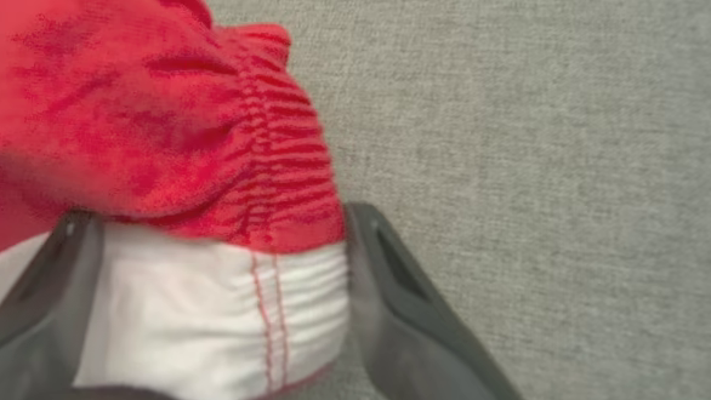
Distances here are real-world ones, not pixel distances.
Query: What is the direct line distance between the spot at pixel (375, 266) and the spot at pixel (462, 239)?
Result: 0.05 m
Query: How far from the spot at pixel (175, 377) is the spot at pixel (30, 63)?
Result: 0.06 m
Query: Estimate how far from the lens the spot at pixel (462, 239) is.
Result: 0.14 m
